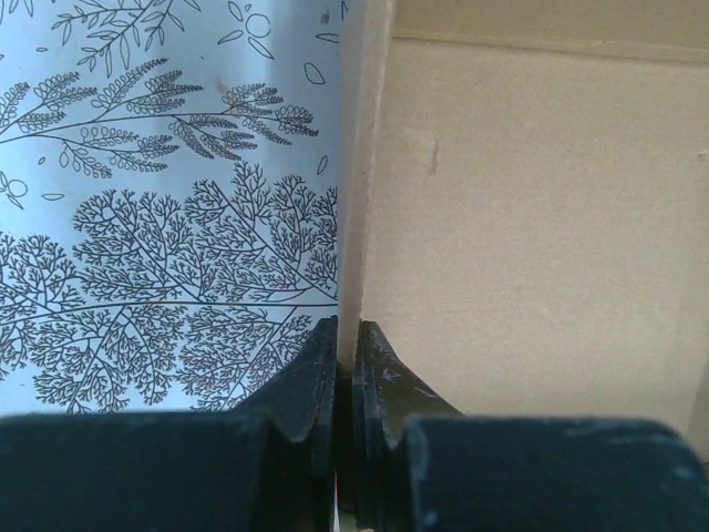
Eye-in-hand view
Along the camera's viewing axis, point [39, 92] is 15.5 centimeters out.
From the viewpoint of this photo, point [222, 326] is 17.9 centimeters away.
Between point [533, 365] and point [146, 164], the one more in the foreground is point [146, 164].
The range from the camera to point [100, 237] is 16.6 centimeters.
